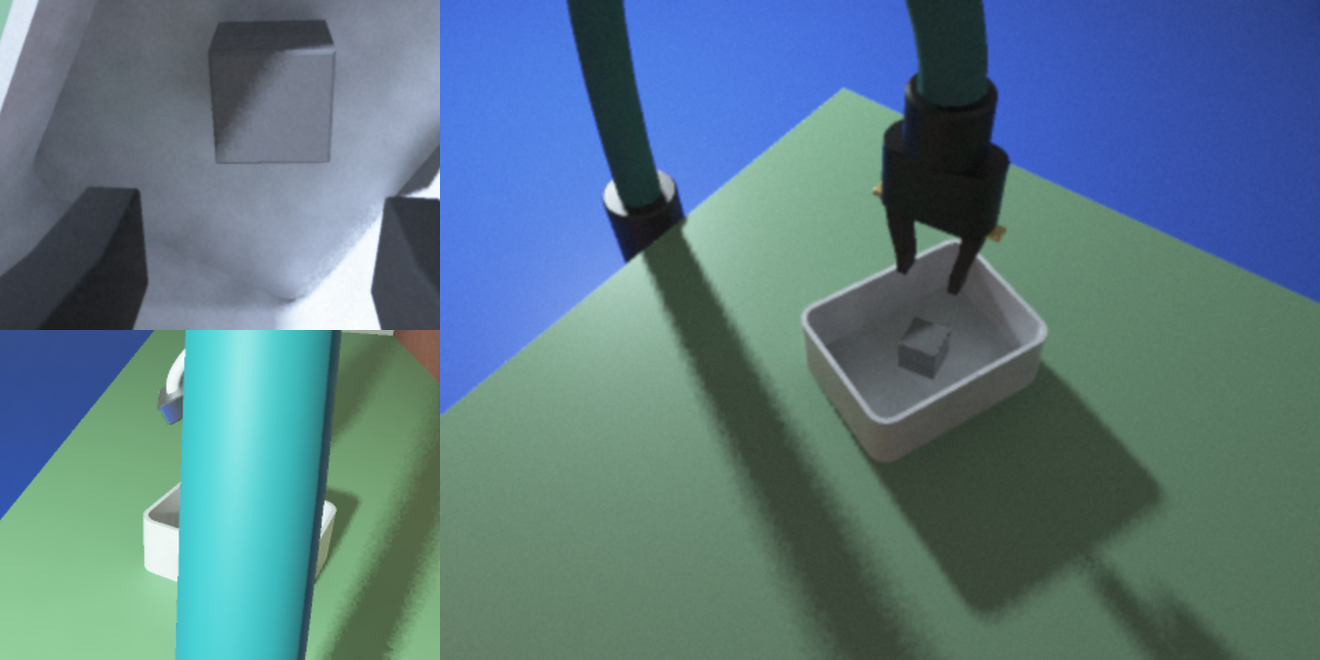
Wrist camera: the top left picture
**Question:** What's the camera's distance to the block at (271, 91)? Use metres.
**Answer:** 0.165 m

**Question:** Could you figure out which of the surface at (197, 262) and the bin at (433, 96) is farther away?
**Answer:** the surface at (197, 262)

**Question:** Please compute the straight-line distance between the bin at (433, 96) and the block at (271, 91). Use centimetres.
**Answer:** 7.8 cm

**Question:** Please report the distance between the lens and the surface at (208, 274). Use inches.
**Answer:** 9.9 in

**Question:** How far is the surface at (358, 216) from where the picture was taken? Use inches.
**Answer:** 9.2 in

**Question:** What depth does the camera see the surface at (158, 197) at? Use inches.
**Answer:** 9.4 in

